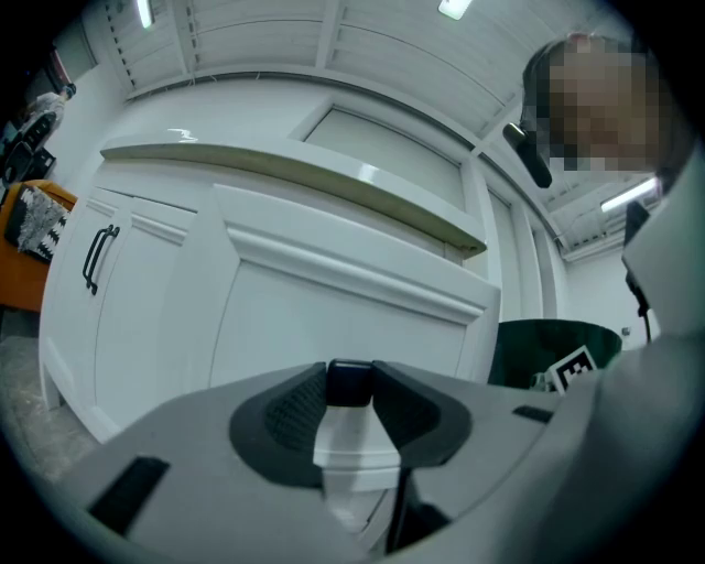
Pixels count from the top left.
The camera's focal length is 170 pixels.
**For this image, determine the depth of the point at (x=426, y=297). Reply in plain English.**
The camera sees the point at (x=426, y=297) at a depth of 138 mm.

**How distant is the point at (x=313, y=241) from the point at (x=261, y=248)? Reply in plain English.**
The direct distance between the point at (x=261, y=248) and the point at (x=313, y=241) works out to 41 mm.

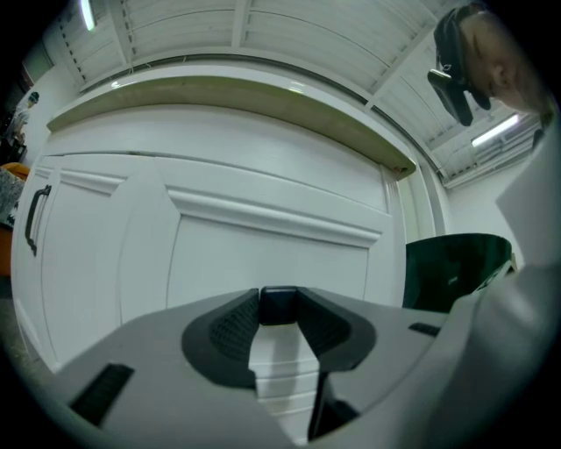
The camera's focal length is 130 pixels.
**For this image, determine the depth of the point at (x=357, y=296). Reply in plain English.**
The camera sees the point at (x=357, y=296) at a depth of 121 mm.

**How distant is the point at (x=357, y=296) from the point at (x=294, y=296)? Reply in plain English.**
The direct distance between the point at (x=294, y=296) and the point at (x=357, y=296) works out to 72 mm.

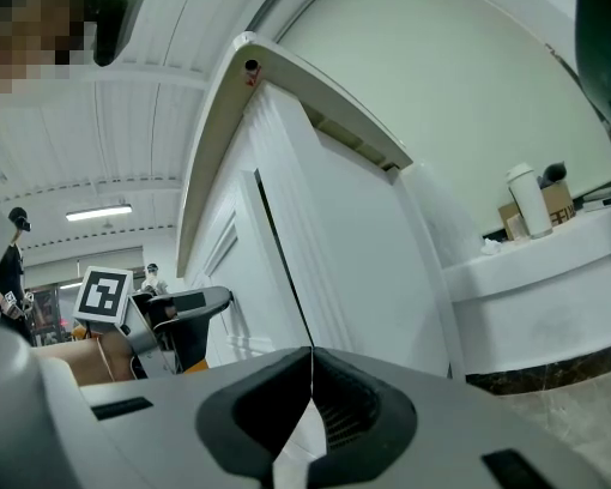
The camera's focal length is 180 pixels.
**For this image, determine the depth of the point at (x=211, y=179). Reply in plain English.**
The camera sees the point at (x=211, y=179) at a depth of 299 mm.

**How distant is the point at (x=211, y=179) from the point at (x=437, y=309)? Reply in plain English.**
The direct distance between the point at (x=437, y=309) and the point at (x=211, y=179) works out to 583 mm.

